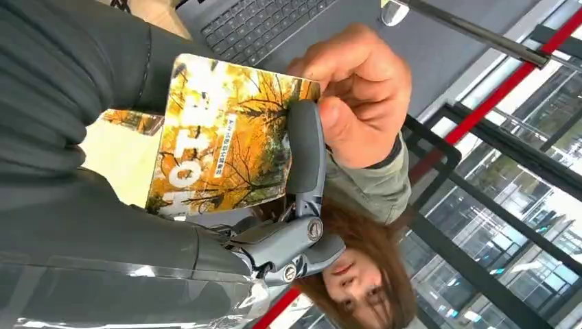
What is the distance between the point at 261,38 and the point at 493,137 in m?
3.473

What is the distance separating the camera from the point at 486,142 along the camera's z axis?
3.179m

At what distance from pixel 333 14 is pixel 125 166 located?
457 mm

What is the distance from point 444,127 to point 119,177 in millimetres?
3792

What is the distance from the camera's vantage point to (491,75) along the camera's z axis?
375.6 cm

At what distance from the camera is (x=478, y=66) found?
3575 millimetres

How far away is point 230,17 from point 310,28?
6.66 inches

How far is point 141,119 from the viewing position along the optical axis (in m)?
0.445

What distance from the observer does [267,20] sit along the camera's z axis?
1.525 ft

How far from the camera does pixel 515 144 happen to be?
301.8cm

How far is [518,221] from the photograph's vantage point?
2.854 m

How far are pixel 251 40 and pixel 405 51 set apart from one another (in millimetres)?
2299

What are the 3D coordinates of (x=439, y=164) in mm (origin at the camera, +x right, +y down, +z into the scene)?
(502, -7, 1006)

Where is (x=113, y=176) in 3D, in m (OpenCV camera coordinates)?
(-0.291, 0.016, 0.482)

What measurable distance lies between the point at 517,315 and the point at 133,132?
3.343 m

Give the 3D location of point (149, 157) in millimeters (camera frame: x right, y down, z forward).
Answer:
(-241, -16, 503)

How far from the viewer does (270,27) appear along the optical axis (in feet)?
1.564

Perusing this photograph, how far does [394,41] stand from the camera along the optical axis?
2.218 meters
